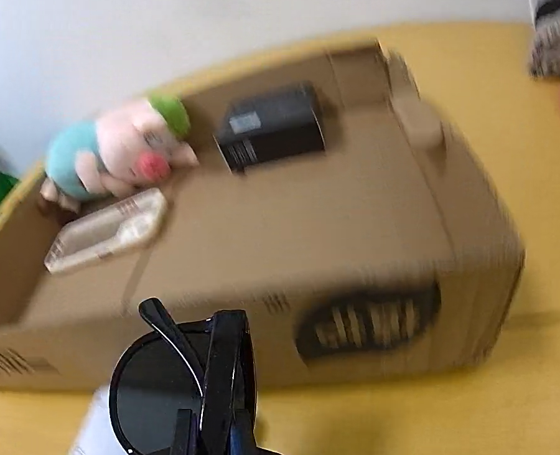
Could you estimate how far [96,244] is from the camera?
375 millimetres

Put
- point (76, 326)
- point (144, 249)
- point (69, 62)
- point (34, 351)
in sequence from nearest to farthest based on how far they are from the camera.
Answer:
point (76, 326)
point (34, 351)
point (144, 249)
point (69, 62)

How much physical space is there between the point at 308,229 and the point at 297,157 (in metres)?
0.106

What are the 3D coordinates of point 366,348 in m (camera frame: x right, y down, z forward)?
(0.042, 0.055, 0.172)

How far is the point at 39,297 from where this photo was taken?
34.8cm

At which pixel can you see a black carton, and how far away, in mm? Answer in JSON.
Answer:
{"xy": [274, 131], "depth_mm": 358}

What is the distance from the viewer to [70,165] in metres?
0.392

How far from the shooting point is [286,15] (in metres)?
0.780

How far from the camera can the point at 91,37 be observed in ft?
2.656

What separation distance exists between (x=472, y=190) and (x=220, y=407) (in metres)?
0.168

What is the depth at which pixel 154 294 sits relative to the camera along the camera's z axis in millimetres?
292

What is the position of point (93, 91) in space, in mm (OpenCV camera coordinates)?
(-473, -396, 913)

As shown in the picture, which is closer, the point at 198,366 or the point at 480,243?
the point at 198,366

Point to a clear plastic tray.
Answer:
(106,230)

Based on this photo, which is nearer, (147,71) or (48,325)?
(48,325)

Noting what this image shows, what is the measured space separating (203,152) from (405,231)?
0.289m

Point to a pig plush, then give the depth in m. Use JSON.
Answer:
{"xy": [112, 152], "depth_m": 0.387}

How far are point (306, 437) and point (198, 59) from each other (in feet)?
2.896

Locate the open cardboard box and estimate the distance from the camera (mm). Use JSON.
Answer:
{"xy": [336, 277], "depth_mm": 144}

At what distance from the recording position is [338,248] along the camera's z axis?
27.2 centimetres

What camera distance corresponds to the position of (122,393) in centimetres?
12.3

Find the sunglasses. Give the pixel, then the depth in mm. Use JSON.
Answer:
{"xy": [150, 395], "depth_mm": 122}
